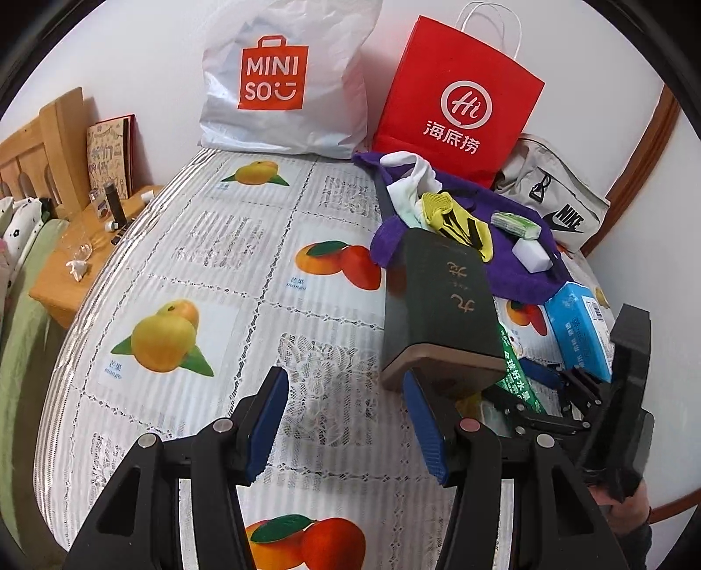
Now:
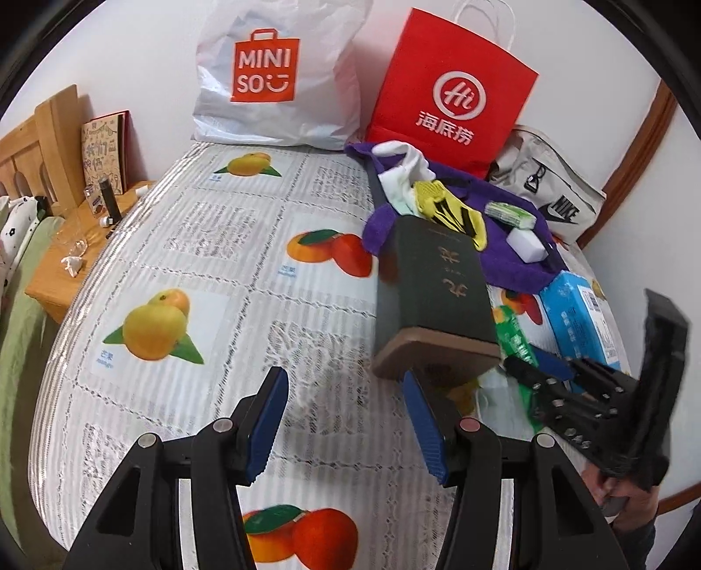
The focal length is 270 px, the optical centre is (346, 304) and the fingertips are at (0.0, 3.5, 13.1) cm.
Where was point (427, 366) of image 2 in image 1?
[434, 380]
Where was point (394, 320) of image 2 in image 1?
[402, 334]
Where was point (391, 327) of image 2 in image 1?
[400, 340]
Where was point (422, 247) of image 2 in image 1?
[429, 260]
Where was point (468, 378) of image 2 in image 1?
[473, 390]
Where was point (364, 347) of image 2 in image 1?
[373, 360]
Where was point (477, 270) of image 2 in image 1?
[484, 283]
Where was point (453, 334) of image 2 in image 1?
[460, 349]
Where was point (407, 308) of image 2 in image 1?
[415, 322]
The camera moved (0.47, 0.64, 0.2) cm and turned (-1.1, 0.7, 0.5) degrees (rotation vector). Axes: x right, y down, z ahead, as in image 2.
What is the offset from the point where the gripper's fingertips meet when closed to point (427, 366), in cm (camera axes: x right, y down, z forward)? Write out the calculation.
In image 1: (434, 380)
Lens distortion: small
Without the rotation = (434, 380) rotated by (1.1, -0.7, -0.5) degrees = (431, 373)
Shift in y = 373 - 366 = 7 px, too small to triangulate
Depth: about 17.3 cm
Right of the camera: about 5.5 cm
Down from the camera: about 4.2 cm
From the fingertips = (right, down, depth) - fingertips = (5.5, 4.2, 17.3) - (0.0, 3.5, 13.1) = (5.5, 0.7, 4.2) cm
Between the fingers? no
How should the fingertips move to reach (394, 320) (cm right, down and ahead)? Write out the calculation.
In image 1: (402, 334)
Lens distortion: small
Without the rotation = (402, 334) rotated by (1.1, -0.7, -0.5) degrees = (399, 328)
Shift in y = 328 - 320 = 8 px, too small to triangulate
Depth: about 16.9 cm
Right of the camera = (x - centre x) * depth / focal length = (394 - 346) * 16.9 / 270 = 3.0 cm
Down from the camera = (y - centre y) * depth / focal length = (320 - 304) * 16.9 / 270 = 1.0 cm
From the fingertips = (right, down, depth) - fingertips = (3.0, 1.0, 16.9) - (0.0, 3.5, 13.1) = (3.0, -2.5, 3.8) cm
Between the fingers? no
